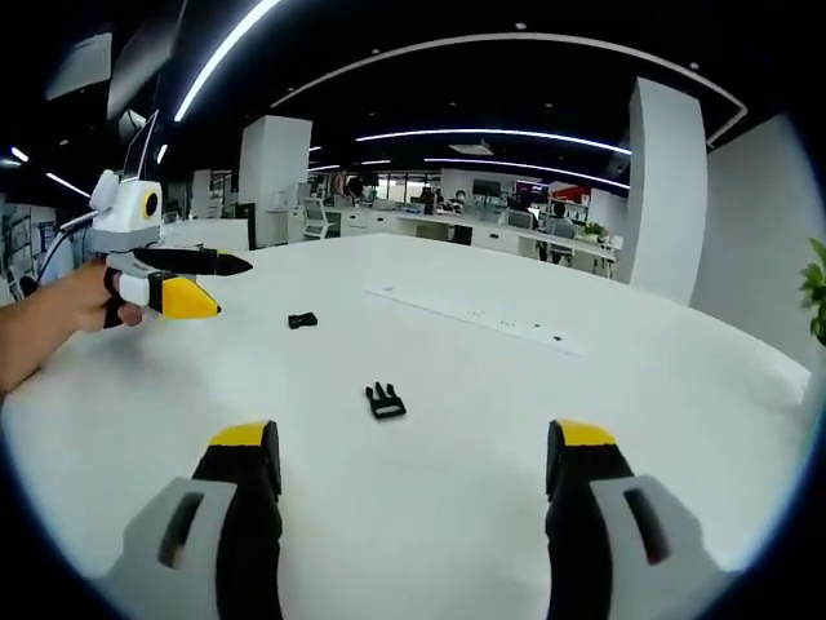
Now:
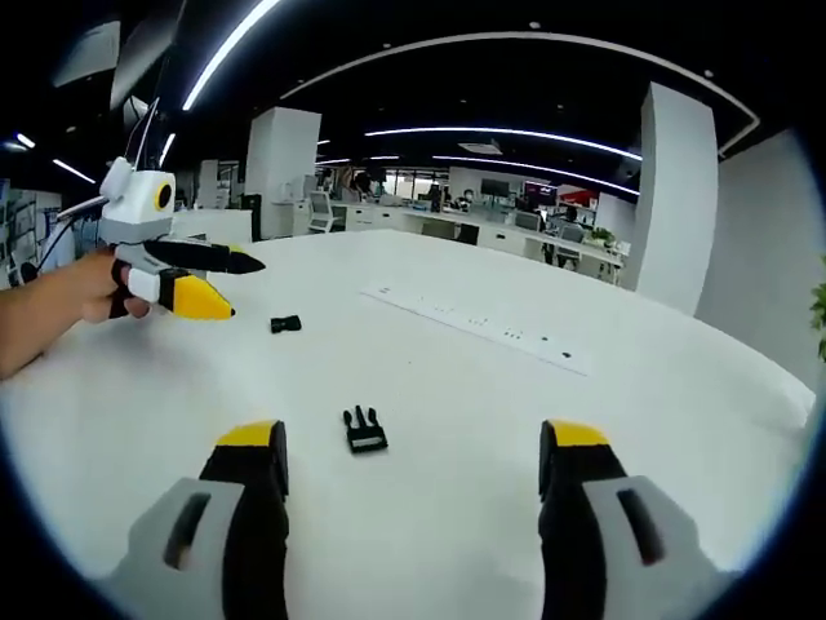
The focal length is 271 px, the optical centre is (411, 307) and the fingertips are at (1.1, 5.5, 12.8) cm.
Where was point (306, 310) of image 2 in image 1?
[317, 309]
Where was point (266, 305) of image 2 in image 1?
[272, 307]
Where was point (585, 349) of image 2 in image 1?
[581, 338]
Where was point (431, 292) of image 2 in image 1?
[432, 290]
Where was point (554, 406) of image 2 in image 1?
[552, 395]
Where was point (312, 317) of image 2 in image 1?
[324, 314]
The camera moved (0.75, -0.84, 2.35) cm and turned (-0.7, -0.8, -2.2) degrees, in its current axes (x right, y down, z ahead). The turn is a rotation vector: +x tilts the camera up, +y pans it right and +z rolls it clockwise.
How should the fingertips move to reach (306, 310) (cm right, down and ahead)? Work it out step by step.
Match in image 1: (317, 309)
Lens distortion: too large to triangulate
Estimated depth ~ 27.1 cm
Right of the camera ~ -11.1 cm
Down from the camera ~ 0.4 cm
Offset = (right, down, depth) - fingertips = (-11.1, 0.4, 27.1) - (1.1, 5.5, 12.8) = (-12.2, -5.1, 14.3) cm
Between the fingers? no
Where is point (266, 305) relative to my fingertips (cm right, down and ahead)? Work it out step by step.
Match in image 1: (272, 307)
Lens distortion: too large to triangulate
Estimated depth ~ 27.2 cm
Right of the camera ~ -16.2 cm
Down from the camera ~ -0.2 cm
Offset = (right, down, depth) - fingertips = (-16.2, -0.2, 27.2) - (1.1, 5.5, 12.8) = (-17.3, -5.7, 14.4) cm
Between the fingers? no
